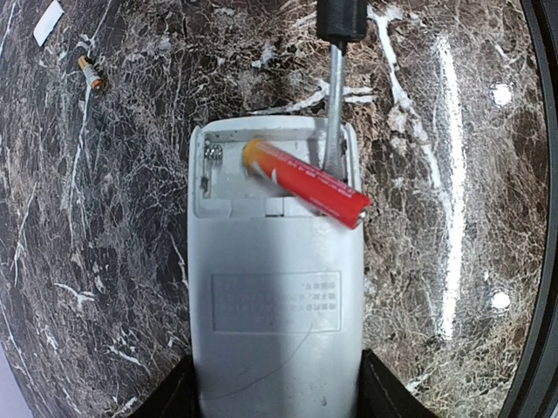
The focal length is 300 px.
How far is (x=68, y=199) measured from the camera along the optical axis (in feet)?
0.743

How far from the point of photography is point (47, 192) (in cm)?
23.7

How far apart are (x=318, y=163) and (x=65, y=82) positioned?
263mm

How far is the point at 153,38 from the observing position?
18.4 cm

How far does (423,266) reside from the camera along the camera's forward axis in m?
0.151

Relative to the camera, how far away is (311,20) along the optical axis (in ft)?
0.499

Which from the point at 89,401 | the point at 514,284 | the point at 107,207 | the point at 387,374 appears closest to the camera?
the point at 387,374

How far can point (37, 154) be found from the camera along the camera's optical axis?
0.238m

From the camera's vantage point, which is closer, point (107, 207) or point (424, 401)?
point (424, 401)

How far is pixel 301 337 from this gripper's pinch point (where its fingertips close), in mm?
22

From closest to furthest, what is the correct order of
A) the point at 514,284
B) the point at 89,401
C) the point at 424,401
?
the point at 514,284
the point at 424,401
the point at 89,401

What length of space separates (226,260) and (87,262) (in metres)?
0.209

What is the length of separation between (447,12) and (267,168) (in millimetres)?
152

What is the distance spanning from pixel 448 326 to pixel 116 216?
243 millimetres

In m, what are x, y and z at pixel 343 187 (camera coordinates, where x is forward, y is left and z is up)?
(0.078, -0.019, 0.006)

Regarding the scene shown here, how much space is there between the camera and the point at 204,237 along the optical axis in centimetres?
8.5

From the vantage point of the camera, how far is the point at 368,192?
0.156 metres

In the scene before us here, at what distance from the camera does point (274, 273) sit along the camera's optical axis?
0.083 meters

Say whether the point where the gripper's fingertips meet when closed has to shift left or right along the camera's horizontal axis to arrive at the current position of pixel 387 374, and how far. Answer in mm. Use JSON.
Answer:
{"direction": "right", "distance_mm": 31}

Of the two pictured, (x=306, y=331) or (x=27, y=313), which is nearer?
(x=306, y=331)

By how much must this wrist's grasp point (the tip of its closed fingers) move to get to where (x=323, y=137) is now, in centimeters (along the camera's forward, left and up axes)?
(0.1, -1.4, 7.7)

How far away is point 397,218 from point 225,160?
0.104 metres

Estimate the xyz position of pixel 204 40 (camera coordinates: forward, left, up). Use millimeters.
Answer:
(173, 44, 112)

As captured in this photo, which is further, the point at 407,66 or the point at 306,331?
the point at 407,66

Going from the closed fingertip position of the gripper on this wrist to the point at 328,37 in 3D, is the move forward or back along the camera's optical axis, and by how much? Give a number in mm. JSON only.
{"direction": "back", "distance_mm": 28}

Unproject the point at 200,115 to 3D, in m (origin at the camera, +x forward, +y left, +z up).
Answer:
(0.179, 0.045, 0.060)

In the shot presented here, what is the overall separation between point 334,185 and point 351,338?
0.045 meters
